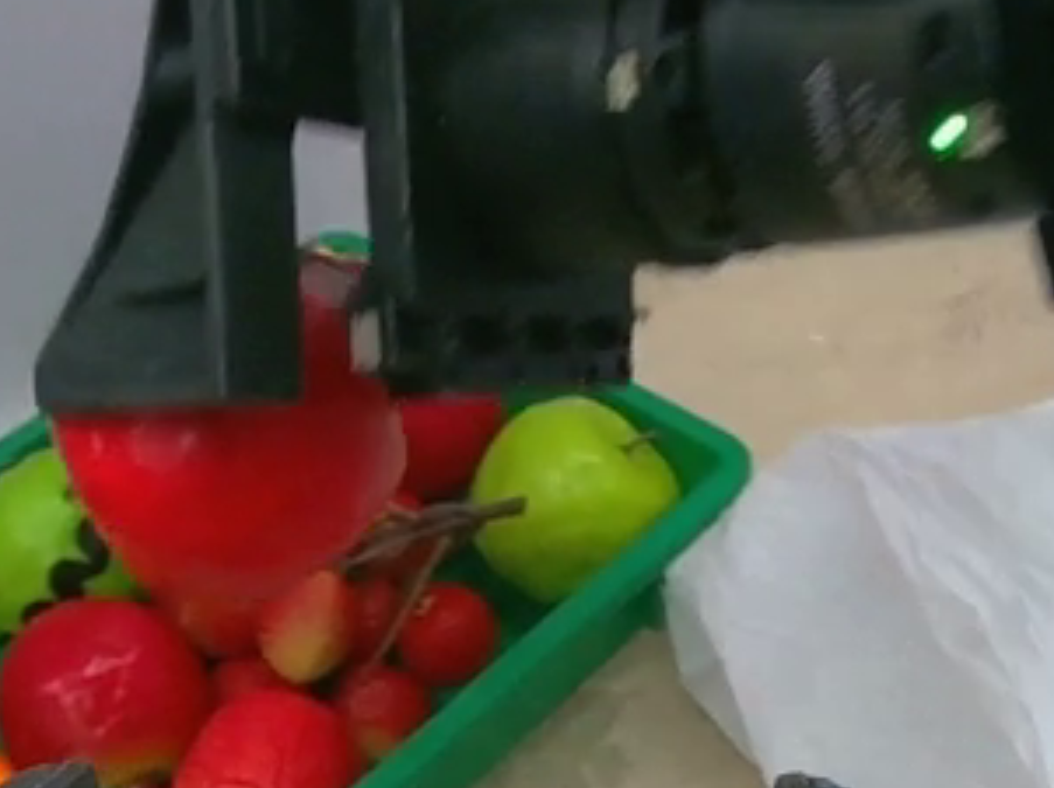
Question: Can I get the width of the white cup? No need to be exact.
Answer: not found

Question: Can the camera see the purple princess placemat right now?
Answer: no

